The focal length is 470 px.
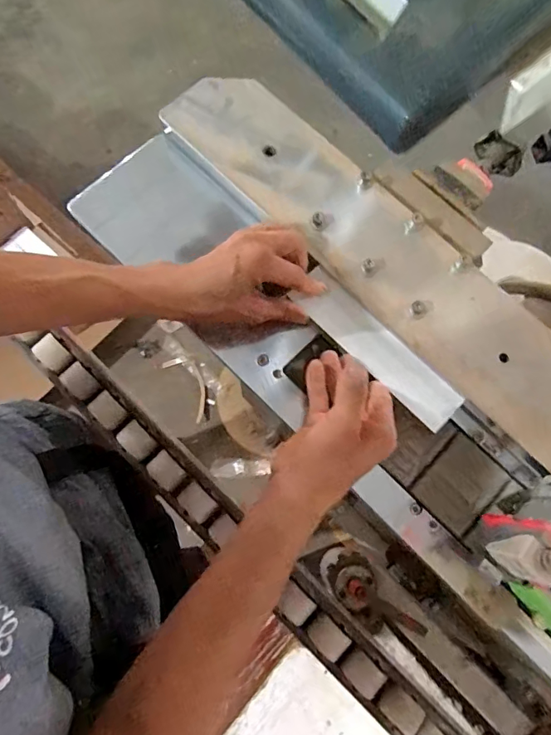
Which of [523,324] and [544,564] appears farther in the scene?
[523,324]

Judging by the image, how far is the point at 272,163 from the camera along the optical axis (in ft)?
1.634

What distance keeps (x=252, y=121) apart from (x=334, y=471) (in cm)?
40.9

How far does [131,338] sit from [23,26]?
1207mm

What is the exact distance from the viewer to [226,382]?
134.8 centimetres

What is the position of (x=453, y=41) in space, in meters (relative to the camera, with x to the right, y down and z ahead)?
(0.068, -0.125, 0.179)

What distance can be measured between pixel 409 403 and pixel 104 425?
29.3cm

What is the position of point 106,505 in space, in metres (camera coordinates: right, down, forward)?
(-0.154, 0.126, 0.427)

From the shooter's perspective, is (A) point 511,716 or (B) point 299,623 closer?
(B) point 299,623

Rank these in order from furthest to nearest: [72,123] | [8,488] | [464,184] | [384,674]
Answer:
[72,123] > [464,184] > [384,674] > [8,488]

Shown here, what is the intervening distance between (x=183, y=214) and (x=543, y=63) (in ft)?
1.435

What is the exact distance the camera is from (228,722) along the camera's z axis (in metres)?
0.520

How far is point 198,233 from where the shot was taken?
1.925ft

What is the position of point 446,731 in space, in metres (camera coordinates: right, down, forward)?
(0.147, 0.311, 0.400)

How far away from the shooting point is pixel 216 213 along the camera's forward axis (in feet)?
1.879

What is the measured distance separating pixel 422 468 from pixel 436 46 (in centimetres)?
35.1

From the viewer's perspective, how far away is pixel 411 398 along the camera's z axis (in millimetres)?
440

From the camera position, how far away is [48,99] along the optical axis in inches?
64.11

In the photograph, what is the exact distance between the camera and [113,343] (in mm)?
1388

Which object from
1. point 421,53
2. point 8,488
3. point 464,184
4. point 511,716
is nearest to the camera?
point 421,53

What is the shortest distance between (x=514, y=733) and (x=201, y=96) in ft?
2.690

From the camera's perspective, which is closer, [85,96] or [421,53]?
[421,53]

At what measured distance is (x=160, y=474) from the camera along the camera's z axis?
1.444 feet
